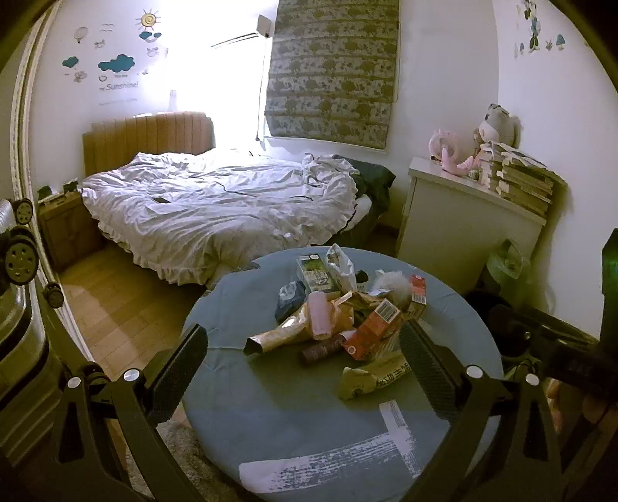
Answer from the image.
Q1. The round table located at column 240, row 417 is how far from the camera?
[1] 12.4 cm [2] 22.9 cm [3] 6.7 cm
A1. 2

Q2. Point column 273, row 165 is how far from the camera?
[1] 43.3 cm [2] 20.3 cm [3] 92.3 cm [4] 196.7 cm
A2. 4

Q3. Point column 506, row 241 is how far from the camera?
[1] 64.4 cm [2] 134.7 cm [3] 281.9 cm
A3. 1

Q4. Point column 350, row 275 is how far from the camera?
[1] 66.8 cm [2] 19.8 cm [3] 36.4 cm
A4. 3

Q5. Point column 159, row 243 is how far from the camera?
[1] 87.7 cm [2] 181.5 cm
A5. 1

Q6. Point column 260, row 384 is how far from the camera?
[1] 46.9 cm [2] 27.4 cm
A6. 2

